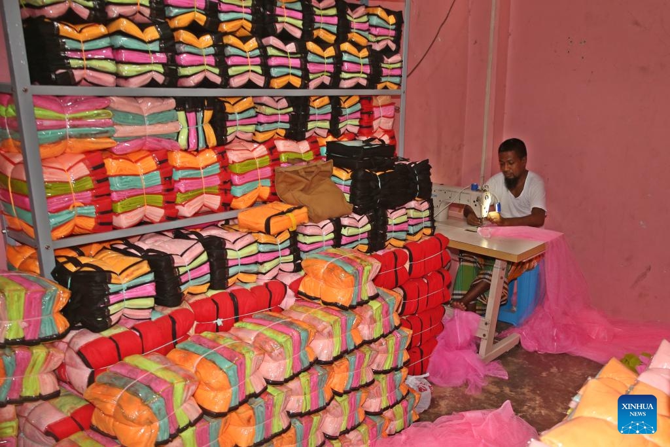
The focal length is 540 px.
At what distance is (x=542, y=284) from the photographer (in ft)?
15.0

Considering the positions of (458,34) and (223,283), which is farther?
(458,34)

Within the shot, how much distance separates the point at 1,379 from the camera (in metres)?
2.13

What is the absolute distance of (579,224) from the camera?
17.1 feet

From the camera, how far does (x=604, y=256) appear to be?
5105 mm

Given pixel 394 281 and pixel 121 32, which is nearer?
pixel 121 32

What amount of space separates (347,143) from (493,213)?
5.03 ft

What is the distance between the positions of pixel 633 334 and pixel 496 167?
2022 millimetres

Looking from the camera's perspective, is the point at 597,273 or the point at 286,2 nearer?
the point at 286,2

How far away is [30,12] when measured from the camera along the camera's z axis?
7.63 ft

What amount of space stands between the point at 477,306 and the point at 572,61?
2.43 m

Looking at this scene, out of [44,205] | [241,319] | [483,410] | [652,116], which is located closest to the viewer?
[44,205]

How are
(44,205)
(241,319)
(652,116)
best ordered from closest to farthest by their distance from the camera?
1. (44,205)
2. (241,319)
3. (652,116)

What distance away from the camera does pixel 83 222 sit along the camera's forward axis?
2.51m

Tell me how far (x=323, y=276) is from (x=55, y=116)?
4.94ft

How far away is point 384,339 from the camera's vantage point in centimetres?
318

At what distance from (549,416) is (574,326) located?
1.11 meters

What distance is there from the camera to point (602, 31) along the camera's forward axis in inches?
188

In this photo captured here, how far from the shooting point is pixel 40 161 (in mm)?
2303

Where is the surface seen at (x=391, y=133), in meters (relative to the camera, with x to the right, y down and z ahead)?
(0.42, -0.67, 4.08)

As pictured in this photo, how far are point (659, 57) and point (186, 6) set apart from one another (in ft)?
12.8

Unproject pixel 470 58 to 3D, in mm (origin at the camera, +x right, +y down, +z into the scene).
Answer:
(1338, -1624, 5359)

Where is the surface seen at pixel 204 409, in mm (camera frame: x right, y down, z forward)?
(-553, 788, 2307)
